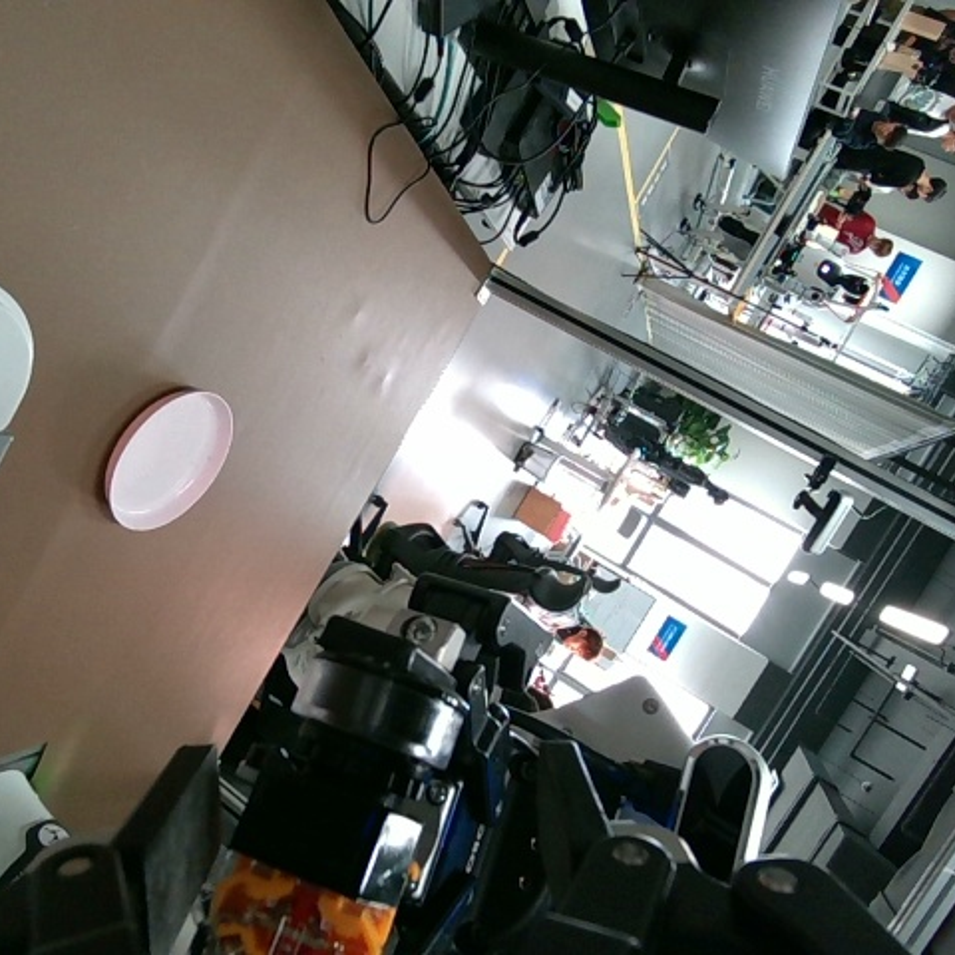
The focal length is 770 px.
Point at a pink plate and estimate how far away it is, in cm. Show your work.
Position in the image: (170, 456)
Edges: (113, 512), (223, 403)
Apparent size = sqrt((223 - 113)^2 + (512 - 403)^2) = 155 px
Actual size: about 17.9 cm
Distance from the camera = focal length * actual size / apparent size = 770 * 17.9 / 155 = 88.9 cm
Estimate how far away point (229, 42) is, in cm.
67.7
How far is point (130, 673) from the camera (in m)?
1.105
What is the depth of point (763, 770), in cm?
24.3
